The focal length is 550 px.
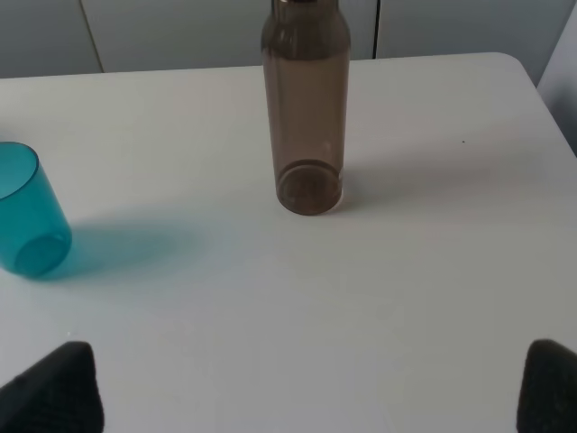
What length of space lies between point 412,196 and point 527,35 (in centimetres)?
41.3

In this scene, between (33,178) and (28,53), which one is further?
(28,53)

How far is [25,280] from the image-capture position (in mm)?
465

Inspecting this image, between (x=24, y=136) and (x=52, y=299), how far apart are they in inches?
8.44

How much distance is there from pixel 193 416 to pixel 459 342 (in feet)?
0.673

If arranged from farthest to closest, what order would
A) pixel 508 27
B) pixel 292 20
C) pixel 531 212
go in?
pixel 508 27 → pixel 531 212 → pixel 292 20

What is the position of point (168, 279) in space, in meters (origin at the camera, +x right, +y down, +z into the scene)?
(-0.103, 0.052, 0.465)

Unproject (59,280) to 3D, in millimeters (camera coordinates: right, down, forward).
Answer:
(-193, 52, 465)

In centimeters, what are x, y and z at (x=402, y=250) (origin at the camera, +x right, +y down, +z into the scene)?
(9.8, 2.9, 48.3)

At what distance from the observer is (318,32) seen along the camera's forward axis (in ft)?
1.234

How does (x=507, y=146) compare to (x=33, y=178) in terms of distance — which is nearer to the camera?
(x=33, y=178)

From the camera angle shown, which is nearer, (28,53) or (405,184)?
(405,184)

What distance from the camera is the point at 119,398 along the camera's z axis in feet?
1.302

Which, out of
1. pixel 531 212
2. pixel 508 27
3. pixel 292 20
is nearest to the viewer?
pixel 292 20

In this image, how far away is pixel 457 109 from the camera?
0.609 metres

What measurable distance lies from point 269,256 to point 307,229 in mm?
46

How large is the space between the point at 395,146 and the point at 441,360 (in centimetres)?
24.0

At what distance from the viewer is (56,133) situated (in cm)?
58.3

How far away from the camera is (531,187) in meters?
0.533

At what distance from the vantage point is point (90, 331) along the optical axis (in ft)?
1.421

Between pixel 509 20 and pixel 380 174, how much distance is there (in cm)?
38.6

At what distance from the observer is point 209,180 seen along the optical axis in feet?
1.771

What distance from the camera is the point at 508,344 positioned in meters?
0.422
